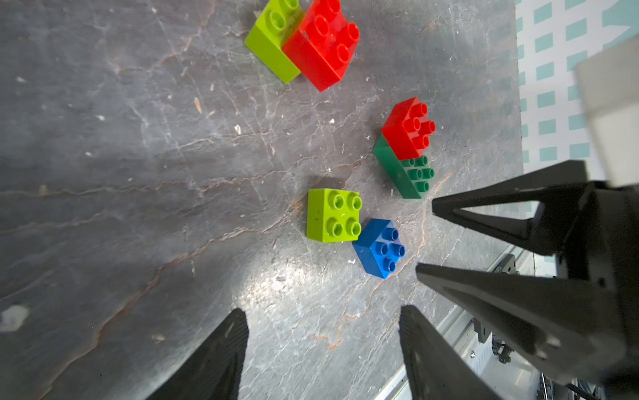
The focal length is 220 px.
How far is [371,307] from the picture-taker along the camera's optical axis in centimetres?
19.2

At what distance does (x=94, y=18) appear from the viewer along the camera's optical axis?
0.091m

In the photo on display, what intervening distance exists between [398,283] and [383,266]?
0.195 ft

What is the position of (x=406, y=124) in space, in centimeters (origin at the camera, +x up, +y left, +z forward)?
(4.9, -6.3, 16.4)

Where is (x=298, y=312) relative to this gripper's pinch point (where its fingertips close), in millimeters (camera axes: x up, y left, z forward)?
(-22, 15, 52)

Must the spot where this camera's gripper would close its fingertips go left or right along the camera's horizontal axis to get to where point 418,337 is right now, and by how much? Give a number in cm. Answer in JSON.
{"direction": "right", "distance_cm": 3.3}

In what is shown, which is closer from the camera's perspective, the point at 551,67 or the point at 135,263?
the point at 135,263

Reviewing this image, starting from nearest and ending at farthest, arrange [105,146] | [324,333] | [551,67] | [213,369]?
[213,369]
[105,146]
[324,333]
[551,67]

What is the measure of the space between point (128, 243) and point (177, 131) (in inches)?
2.04

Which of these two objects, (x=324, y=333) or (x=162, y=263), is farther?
(x=324, y=333)

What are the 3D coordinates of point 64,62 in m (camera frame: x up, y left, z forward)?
(0.048, 0.099, 0.086)

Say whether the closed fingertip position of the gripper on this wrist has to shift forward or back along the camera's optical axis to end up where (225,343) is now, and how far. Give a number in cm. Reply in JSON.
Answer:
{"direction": "back", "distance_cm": 2.0}

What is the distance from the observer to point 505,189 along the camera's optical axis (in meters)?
0.139

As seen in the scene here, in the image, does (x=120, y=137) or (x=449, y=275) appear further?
(x=449, y=275)

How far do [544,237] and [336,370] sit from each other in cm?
16.6

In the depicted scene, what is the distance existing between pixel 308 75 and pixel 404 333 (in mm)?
129

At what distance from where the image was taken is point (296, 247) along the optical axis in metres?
0.148

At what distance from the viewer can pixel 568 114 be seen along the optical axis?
499 mm

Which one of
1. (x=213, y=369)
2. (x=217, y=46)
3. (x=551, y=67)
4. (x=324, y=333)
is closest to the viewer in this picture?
(x=213, y=369)

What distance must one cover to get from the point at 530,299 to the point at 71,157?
0.653ft

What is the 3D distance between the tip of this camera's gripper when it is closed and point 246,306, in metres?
0.054

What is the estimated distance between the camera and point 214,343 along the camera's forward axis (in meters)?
0.073

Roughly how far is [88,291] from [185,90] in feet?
0.300

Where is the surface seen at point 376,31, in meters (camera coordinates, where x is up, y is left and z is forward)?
(0.139, -0.051, 0.202)

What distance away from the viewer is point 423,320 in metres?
0.082

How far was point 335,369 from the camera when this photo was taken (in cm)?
16.6

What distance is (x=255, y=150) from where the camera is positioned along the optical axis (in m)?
0.132
